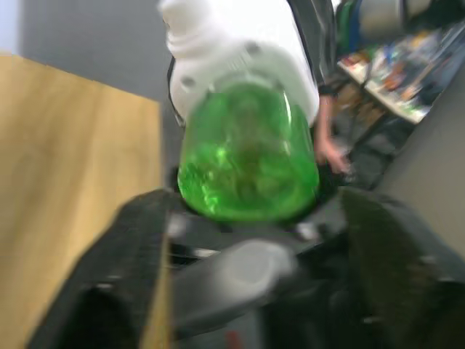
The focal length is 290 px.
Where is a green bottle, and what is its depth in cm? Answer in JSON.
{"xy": [248, 169], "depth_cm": 9.3}
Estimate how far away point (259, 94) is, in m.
0.10
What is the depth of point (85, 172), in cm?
36.4
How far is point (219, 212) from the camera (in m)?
0.10
